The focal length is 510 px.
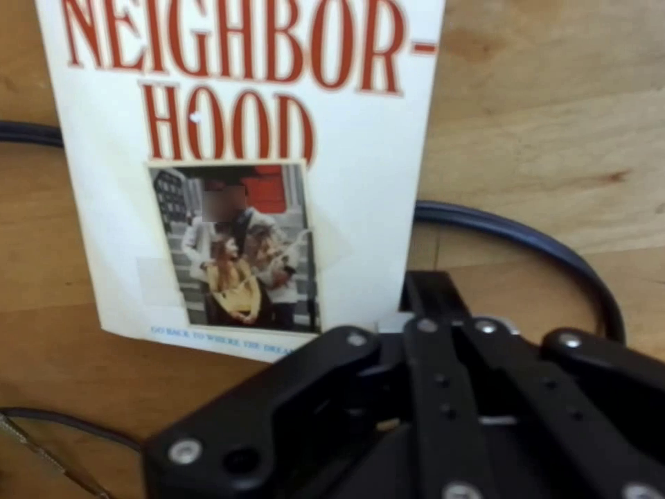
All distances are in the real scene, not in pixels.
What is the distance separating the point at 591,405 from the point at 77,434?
25.8cm

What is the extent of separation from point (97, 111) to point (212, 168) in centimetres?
3.7

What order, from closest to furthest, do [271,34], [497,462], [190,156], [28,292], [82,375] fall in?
[497,462] → [271,34] → [190,156] → [28,292] → [82,375]

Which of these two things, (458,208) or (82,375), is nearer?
(458,208)

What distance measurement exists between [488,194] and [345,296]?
0.184 feet

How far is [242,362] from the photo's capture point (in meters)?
0.218

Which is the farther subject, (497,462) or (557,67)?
(557,67)

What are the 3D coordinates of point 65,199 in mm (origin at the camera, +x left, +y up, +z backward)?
(100, 19, -190)

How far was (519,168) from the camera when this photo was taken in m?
0.156

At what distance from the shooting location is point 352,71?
0.129 m

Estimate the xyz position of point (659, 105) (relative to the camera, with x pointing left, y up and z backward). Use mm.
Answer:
(-91, 40, -141)

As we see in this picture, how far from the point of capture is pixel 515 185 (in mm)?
159

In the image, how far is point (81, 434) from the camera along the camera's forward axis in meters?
0.264

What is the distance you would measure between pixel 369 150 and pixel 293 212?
3.0cm

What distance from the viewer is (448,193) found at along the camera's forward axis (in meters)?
0.164

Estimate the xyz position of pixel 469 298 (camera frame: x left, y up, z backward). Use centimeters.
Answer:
(-4.9, -1.8, -18.3)

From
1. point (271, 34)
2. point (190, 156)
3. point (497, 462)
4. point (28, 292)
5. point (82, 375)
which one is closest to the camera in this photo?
point (497, 462)

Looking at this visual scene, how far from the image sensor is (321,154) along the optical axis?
0.464ft

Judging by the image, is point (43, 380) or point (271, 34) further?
point (43, 380)

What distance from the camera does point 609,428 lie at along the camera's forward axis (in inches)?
3.32

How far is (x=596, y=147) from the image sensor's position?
0.491ft

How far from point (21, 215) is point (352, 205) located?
136mm

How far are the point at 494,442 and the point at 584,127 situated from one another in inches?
3.95
